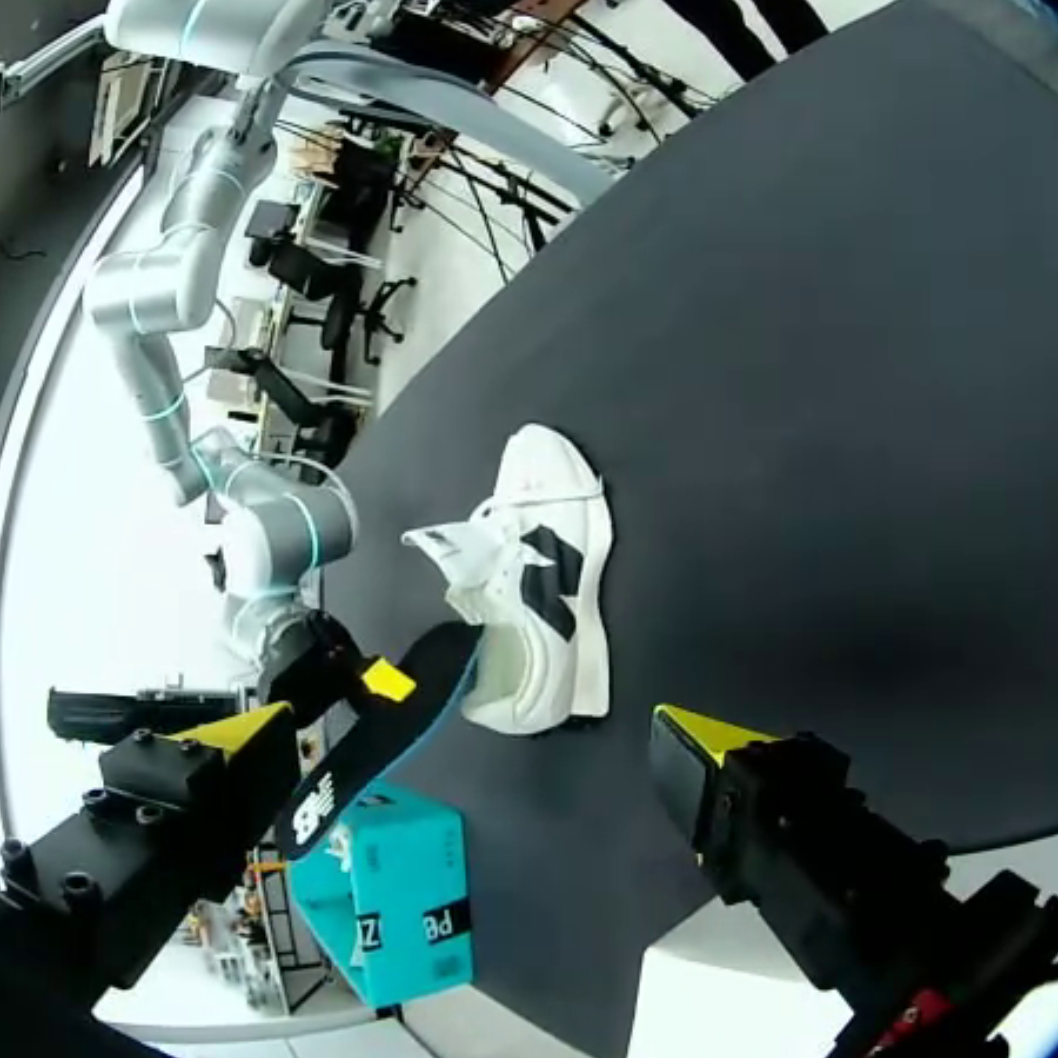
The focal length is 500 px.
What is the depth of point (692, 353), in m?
0.376
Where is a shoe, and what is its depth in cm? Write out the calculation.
Location: (523, 567)
Opposite edges: (494, 489), (573, 718)
Apparent size = √((573 − 494)² + (718 − 489)²) = 242 px
Physical size ≈ 21.5 cm
Distance = focal length × physical size ÷ apparent size = 500 × 21.5 ÷ 242 = 44.4 cm
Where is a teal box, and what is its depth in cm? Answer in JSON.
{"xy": [389, 915], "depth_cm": 46.3}
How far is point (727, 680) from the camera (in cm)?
31.8
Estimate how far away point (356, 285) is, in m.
3.012
